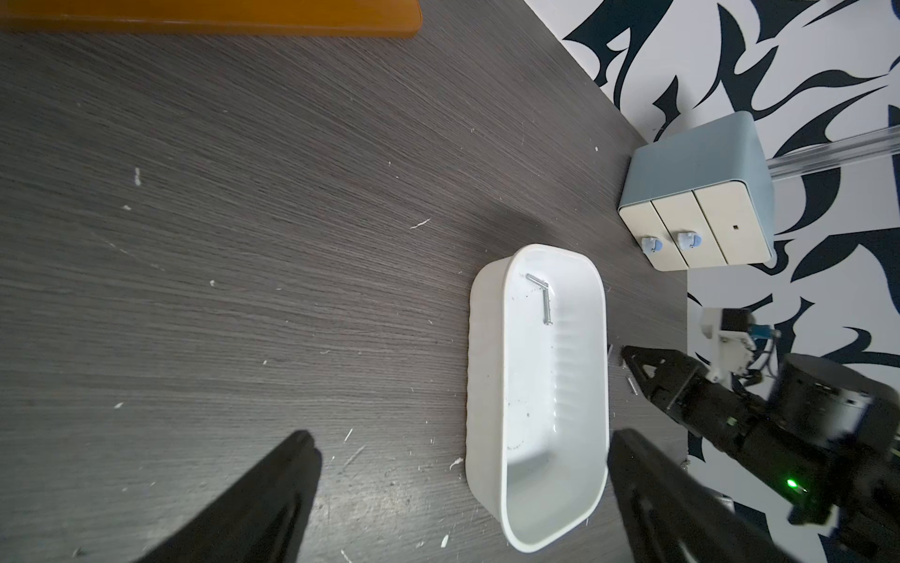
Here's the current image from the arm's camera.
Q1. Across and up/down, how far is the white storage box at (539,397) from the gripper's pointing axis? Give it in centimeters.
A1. Right by 9.9 centimeters; down by 19.6 centimeters.

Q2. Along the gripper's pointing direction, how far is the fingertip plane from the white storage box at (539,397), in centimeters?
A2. 20.2 centimeters.

